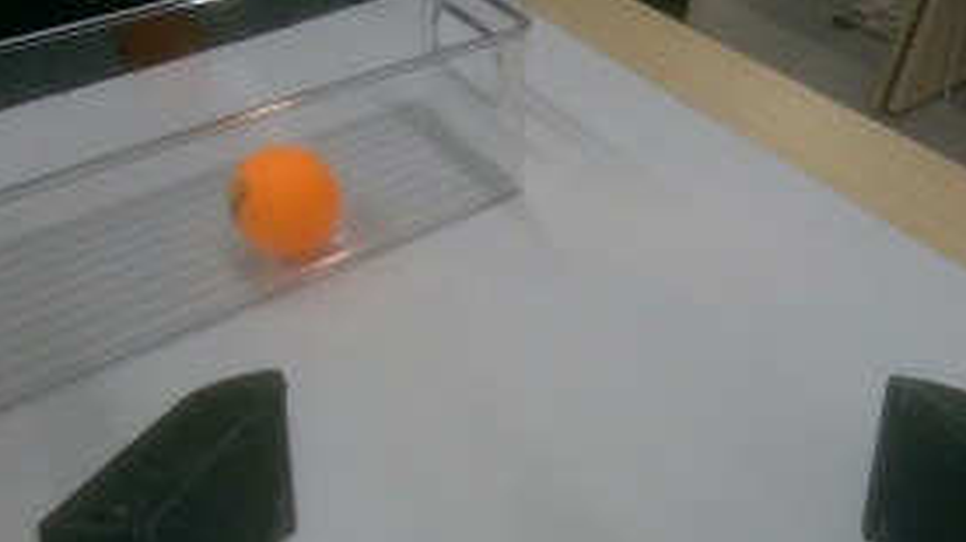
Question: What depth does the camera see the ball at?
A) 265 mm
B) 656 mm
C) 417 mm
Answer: A

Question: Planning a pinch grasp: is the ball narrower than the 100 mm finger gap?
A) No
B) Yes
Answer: B

